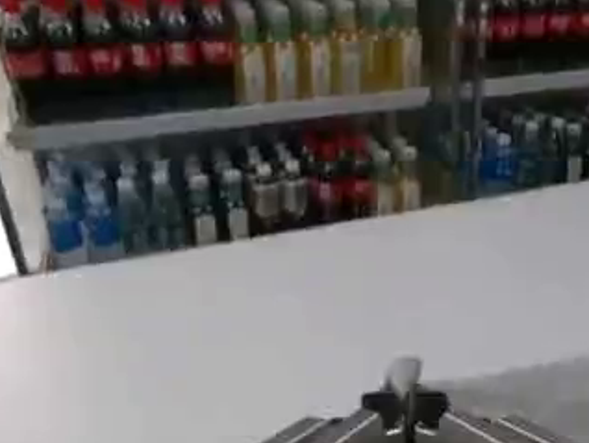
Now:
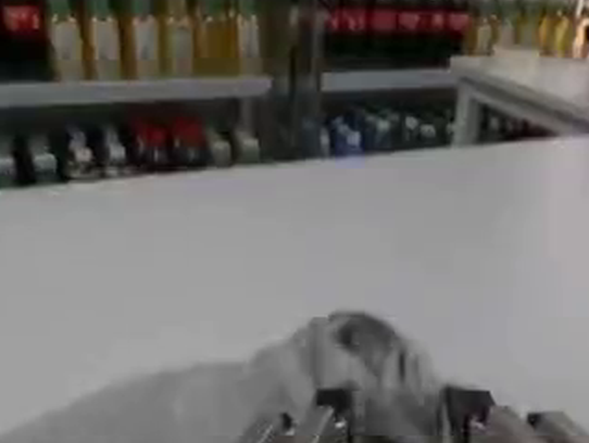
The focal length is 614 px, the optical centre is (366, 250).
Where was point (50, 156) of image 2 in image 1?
[236, 171]
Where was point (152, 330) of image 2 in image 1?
[510, 361]
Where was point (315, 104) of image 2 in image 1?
[476, 113]
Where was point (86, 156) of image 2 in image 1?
[265, 170]
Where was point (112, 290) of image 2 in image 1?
[454, 323]
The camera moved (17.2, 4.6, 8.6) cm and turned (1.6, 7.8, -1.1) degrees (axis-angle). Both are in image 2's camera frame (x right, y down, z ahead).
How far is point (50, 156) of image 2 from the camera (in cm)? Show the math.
In image 1: (236, 171)
Lens distortion: small
Without the rotation = (236, 171) rotated by (-1.6, -7.8, 1.1) degrees = (148, 182)
Disparity in x = 148 - 50 = 98 px
Pixels from centre = 148 - 366 = -218 px
Depth = (focal length · move right - pixels from centre · move ahead) / disparity = (614 · 17.2 - (-218) · 8.6) / 98 = (10560.8 - (-1874.8)) / 98 = 12435.6 / 98 = 126.9 cm
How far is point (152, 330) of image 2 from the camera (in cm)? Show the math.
In image 1: (510, 361)
Lens distortion: small
Without the rotation = (510, 361) rotated by (-1.6, -7.8, 1.1) degrees = (422, 378)
Disparity in x = 422 - 152 = 270 px
Pixels from centre = 422 - 366 = 56 px
Depth = (focal length · move right - pixels from centre · move ahead) / disparity = (614 · 17.2 - 56 · 8.6) / 270 = (10560.8 - 481.6) / 270 = 10079.2 / 270 = 37.3 cm
